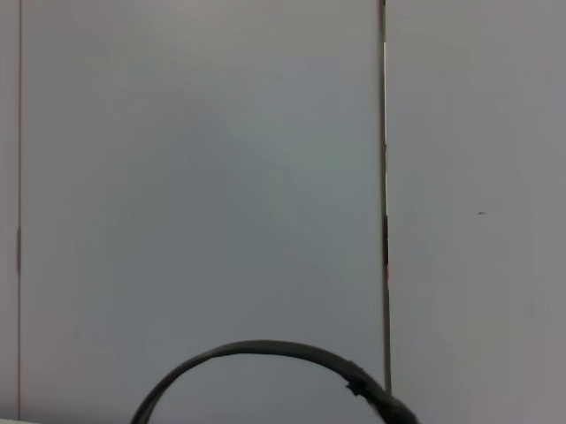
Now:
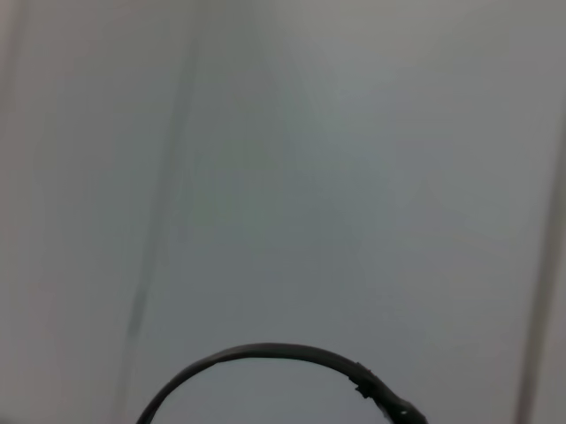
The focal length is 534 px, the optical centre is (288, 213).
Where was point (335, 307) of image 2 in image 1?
[219, 198]
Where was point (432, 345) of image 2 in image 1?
[303, 207]
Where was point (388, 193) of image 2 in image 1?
[250, 94]
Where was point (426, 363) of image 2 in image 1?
[300, 222]
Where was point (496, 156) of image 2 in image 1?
[331, 50]
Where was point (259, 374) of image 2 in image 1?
[157, 272]
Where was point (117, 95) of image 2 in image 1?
out of view
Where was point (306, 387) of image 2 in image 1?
[203, 270]
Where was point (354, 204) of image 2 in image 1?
[222, 108]
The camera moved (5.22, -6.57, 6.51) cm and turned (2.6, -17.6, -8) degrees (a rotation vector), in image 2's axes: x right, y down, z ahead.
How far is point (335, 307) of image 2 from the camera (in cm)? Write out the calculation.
Match in image 1: (219, 198)
Lens distortion: small
Corrected for the turn = (219, 198) rotated by (-2.6, 17.6, 8) degrees = (385, 224)
Parallax in y = 224 - 307 = -83 px
Pixels from centre = 224 - 213 = 11 px
Depth = (focal length × move down - pixels from centre × move ahead) / parallax = (534 × (-6.57) - 11 × 6.51) / (-83) = (-3508.38 - 71.61) / (-83) = -3579.99 / (-83) = 43.1 cm
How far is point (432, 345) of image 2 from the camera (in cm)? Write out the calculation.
Match in image 1: (303, 207)
Lens distortion: small
Corrected for the turn = (303, 207) rotated by (-2.6, 17.6, 8) degrees = (473, 246)
Parallax in y = 246 - 345 = -99 px
Pixels from centre = 246 - 213 = 33 px
Depth = (focal length × move down - pixels from centre × move ahead) / parallax = (534 × (-6.57) - 33 × 6.51) / (-99) = (-3508.38 - 214.83) / (-99) = -3723.21 / (-99) = 37.6 cm
